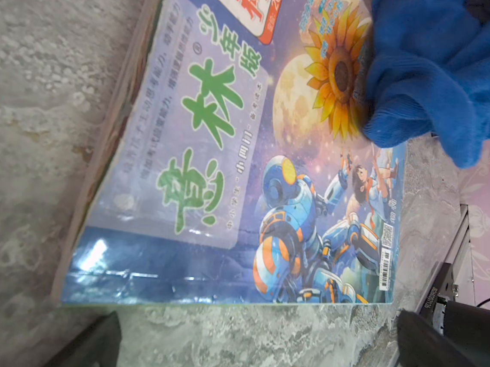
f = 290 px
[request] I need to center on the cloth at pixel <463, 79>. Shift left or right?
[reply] right
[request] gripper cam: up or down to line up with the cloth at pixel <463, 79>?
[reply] up
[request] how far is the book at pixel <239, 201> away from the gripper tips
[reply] 52 millimetres
